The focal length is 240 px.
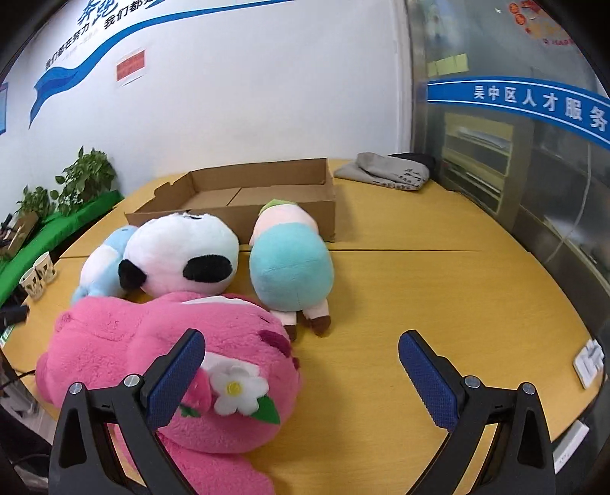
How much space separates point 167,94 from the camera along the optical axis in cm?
79.3

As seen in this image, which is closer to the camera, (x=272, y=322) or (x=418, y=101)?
(x=272, y=322)

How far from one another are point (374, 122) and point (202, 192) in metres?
0.799

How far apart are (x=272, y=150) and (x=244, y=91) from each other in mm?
325

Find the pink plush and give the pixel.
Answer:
[158,350]

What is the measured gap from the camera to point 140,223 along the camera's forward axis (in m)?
0.394

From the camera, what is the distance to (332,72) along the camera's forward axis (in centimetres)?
76.1

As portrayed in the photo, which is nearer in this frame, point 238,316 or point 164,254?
point 238,316

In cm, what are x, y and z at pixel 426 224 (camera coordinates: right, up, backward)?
(29.0, 8.8, -48.3)

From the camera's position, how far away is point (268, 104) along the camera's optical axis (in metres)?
0.864

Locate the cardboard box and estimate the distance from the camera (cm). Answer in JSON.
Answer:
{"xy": [244, 198], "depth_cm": 61.5}

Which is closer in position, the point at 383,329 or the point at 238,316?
the point at 238,316

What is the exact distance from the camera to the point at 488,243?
41.1cm

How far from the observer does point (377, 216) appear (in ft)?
1.716

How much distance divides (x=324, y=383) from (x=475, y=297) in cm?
27.4

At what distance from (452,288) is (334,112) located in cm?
91.0

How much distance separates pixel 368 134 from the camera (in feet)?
3.049

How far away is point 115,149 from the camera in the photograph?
937 mm

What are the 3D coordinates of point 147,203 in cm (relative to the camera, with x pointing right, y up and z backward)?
(-38.1, 14.8, -47.7)
